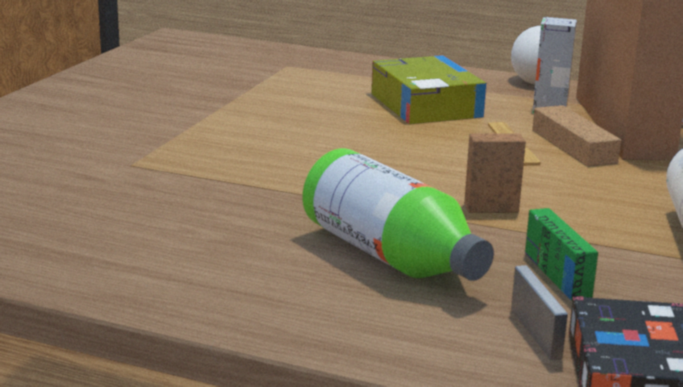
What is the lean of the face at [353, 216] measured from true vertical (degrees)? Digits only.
10
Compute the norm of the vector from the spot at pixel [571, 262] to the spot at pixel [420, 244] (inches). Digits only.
4.2
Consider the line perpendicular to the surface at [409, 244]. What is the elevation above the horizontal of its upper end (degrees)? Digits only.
6
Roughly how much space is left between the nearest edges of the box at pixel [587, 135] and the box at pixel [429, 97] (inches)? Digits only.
2.3
